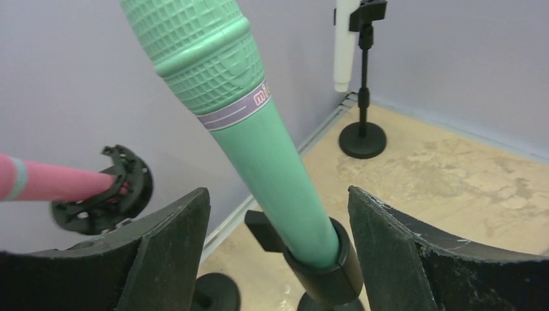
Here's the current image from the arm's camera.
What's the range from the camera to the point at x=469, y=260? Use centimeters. ~5.6 centimeters
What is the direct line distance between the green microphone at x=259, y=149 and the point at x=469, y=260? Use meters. ~0.096 meters
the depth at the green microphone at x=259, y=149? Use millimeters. ~136 millimeters
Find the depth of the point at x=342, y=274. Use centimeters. ~17.8 centimeters
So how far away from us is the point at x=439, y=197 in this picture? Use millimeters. ~540 millimeters
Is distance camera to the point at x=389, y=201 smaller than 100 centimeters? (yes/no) Yes
